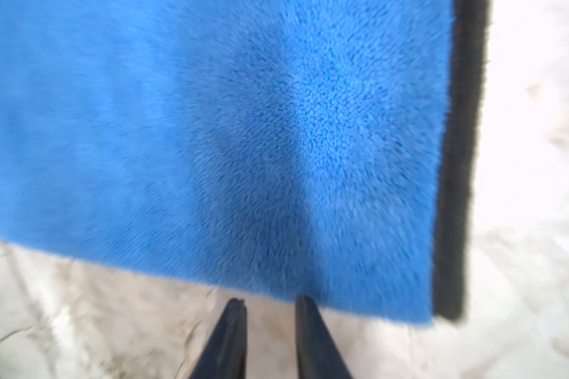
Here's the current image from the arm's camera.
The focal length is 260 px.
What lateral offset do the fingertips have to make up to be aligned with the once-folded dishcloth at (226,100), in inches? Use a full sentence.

The lateral shift required before the jaws line up with the once-folded dishcloth at (226,100) is 0.8 inches left.

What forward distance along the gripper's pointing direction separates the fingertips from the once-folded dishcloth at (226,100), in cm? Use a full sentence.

The approach depth from the fingertips to the once-folded dishcloth at (226,100) is about 4.5 centimeters.

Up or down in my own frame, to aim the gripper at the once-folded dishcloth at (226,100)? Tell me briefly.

Go up.

